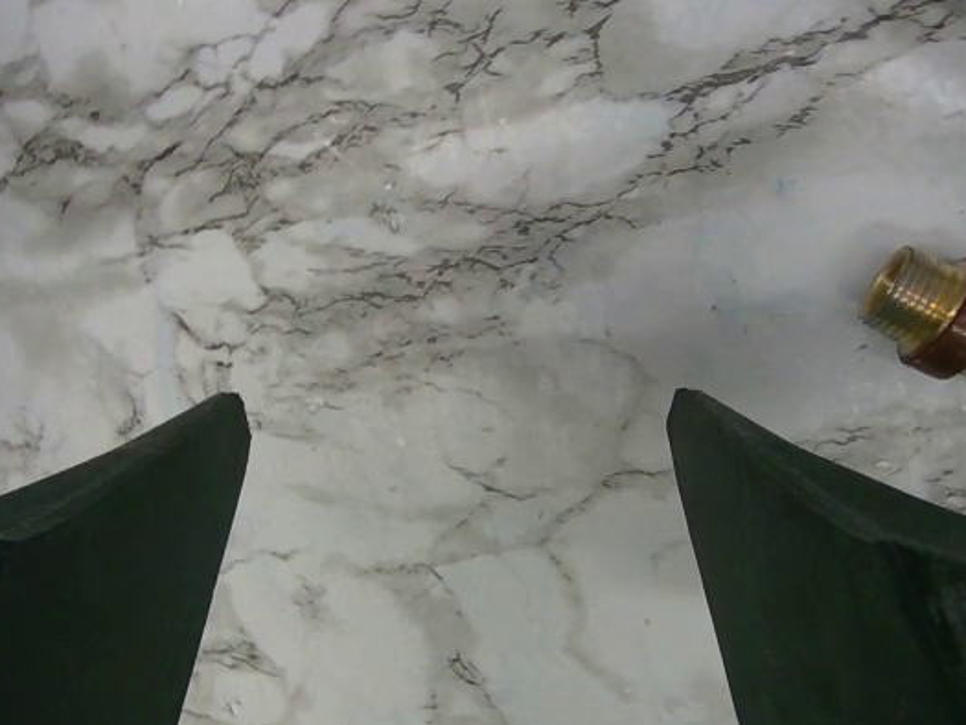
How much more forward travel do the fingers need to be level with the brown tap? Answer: ~0.015 meters
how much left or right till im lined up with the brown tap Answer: 0.105 meters right
